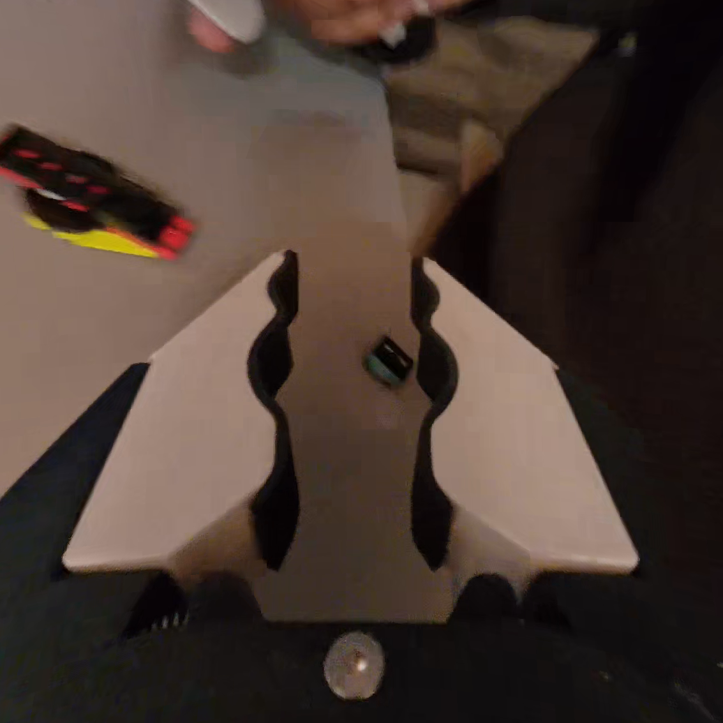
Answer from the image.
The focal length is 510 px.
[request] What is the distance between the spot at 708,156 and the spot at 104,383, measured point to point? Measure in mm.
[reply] The distance of the spot at 708,156 from the spot at 104,383 is about 225 millimetres.
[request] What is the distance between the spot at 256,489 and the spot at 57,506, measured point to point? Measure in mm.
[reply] The distance of the spot at 256,489 from the spot at 57,506 is about 27 millimetres.
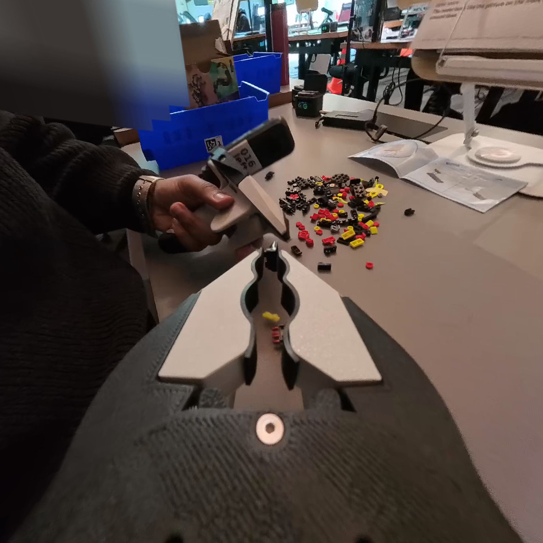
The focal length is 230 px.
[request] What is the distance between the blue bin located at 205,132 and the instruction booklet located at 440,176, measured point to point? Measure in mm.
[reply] The distance of the blue bin located at 205,132 from the instruction booklet located at 440,176 is about 463 millimetres.
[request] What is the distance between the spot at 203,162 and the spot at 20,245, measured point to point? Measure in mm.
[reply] The distance of the spot at 203,162 from the spot at 20,245 is about 423 millimetres.
